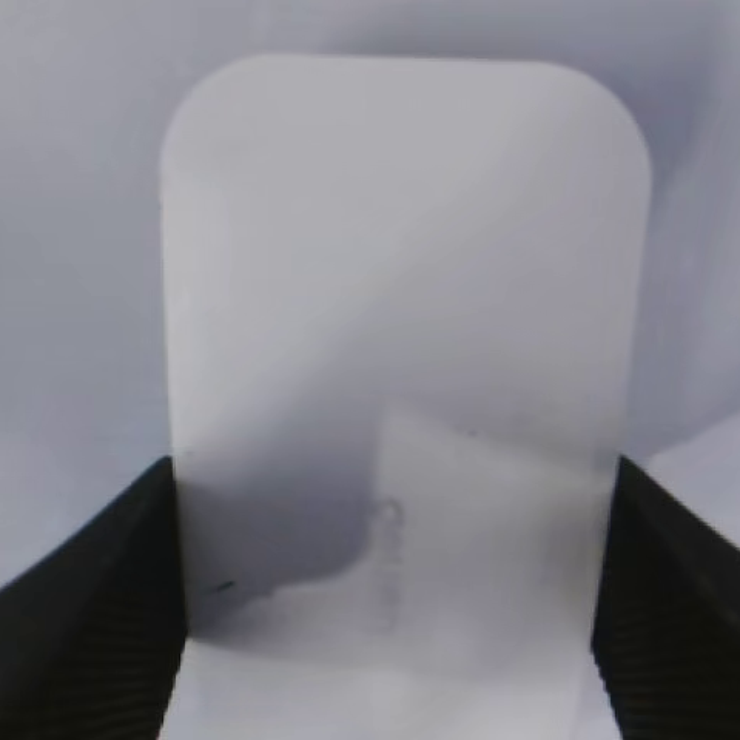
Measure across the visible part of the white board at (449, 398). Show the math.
Real size: about 6.0 cm
Edge pixels: (171, 398), (625, 398)
Apparent size = 625 - 171 = 454 px
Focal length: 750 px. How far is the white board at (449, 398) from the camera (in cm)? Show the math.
Depth = focal length * real size / apparent size = 750 * 6.0 / 454 = 9.9 cm
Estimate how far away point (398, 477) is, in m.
0.103
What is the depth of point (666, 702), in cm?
8.7
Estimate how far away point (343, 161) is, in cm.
9.2
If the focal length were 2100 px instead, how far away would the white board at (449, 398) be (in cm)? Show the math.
Depth = focal length * real size / apparent size = 2100 * 6.0 / 454 = 27.8 cm
